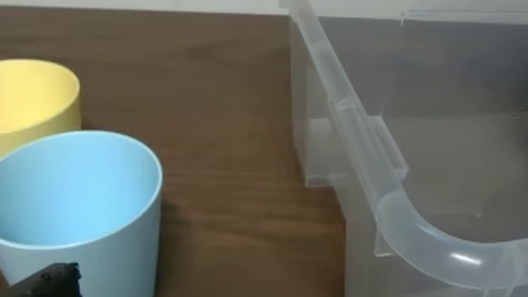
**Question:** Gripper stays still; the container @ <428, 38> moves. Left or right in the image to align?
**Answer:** left

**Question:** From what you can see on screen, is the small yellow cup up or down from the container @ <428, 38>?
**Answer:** down

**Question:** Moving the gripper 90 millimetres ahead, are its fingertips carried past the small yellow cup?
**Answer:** nope

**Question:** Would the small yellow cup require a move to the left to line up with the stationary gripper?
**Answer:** nope

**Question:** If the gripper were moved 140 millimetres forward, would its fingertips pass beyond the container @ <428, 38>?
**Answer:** nope

